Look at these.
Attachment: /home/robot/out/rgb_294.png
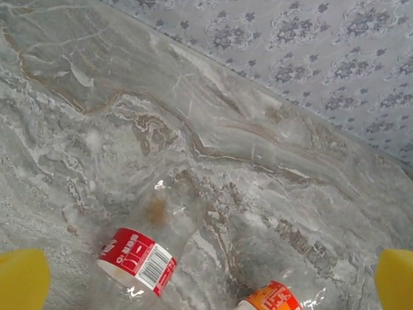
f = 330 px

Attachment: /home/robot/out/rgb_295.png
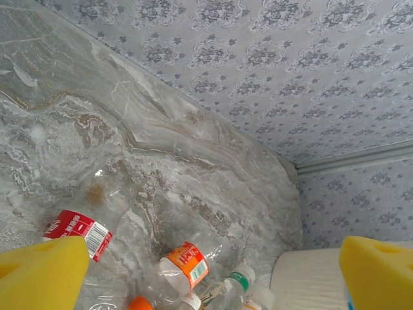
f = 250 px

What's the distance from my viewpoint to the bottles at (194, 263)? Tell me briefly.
Roughly 0.354m.

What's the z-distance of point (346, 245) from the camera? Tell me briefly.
The camera is 0.089m from point (346, 245).

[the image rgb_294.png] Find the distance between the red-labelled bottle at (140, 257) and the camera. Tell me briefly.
0.264m from the camera.

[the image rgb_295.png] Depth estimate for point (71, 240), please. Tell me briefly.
0.085m or so.

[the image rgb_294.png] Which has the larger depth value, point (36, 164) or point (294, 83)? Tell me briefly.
The more distant is point (294, 83).

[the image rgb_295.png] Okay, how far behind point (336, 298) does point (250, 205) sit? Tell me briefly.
0.120m behind.

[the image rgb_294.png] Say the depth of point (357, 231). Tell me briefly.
The camera is 0.526m from point (357, 231).

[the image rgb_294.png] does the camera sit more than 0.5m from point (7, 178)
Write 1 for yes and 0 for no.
0

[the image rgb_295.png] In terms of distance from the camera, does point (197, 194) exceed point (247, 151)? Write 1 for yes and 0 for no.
0

